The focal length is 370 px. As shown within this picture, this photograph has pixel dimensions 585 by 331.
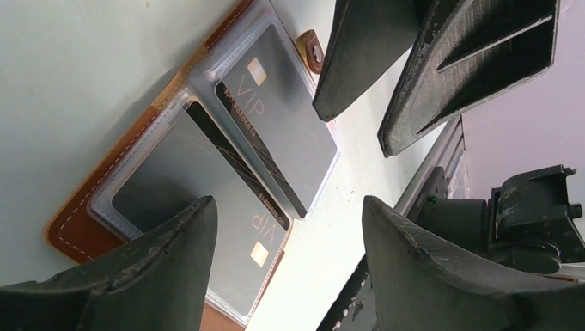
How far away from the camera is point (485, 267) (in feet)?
0.26

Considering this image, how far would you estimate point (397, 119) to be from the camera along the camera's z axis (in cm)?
14.2

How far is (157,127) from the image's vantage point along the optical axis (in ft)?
0.45

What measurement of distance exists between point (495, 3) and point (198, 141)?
130 mm

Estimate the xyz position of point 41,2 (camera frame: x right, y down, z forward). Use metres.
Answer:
(-0.078, -0.050, 0.112)

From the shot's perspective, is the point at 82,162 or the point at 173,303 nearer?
the point at 173,303

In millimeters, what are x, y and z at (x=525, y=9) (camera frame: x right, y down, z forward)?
(94, -63, 147)

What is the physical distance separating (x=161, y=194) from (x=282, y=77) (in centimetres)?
8.5

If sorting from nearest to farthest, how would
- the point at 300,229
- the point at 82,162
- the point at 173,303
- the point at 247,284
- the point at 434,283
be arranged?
the point at 434,283, the point at 173,303, the point at 82,162, the point at 247,284, the point at 300,229

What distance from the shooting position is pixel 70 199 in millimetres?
116

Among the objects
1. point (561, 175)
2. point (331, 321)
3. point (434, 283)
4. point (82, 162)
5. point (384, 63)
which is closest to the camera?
point (434, 283)

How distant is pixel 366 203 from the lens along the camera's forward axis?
140 mm

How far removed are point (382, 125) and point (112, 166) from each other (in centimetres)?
10.1

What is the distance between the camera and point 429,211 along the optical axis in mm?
406

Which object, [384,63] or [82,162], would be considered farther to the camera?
[384,63]

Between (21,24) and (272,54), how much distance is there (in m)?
0.10

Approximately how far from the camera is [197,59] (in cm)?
16.0

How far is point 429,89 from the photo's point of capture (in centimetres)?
14.4

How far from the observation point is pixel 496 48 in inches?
6.21

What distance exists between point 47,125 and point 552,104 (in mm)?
686

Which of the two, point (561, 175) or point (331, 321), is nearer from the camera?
point (331, 321)

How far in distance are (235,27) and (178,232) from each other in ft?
0.33

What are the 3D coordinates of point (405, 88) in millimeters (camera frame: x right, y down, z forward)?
(43, -29, 140)
